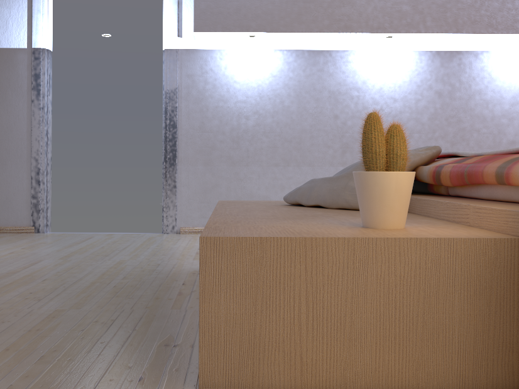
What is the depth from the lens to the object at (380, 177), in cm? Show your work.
Edges: (394, 122), (373, 228)
True size across the line of sight ~ 25.6 cm
Size in pixels = sqrt((394 - 373)**2 + (228 - 122)**2) = 108 px
Focal length ~ 560 px
Distance from the camera = focal length * true size / size in pixels = 560 * 25.6 / 108 = 132.7 cm
